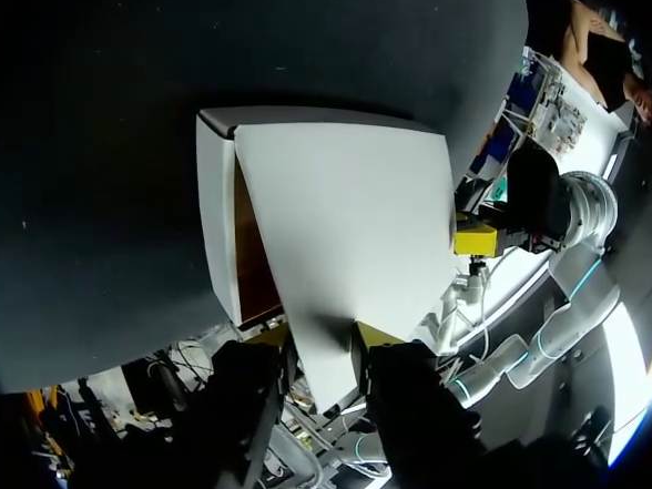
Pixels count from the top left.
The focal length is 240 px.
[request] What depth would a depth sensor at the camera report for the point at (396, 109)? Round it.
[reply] 7 inches.
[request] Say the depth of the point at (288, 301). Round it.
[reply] 3 inches.
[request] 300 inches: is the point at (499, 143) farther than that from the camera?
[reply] No.
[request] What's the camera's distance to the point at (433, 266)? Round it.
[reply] 7 inches.
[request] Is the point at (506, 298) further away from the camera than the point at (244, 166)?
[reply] Yes.
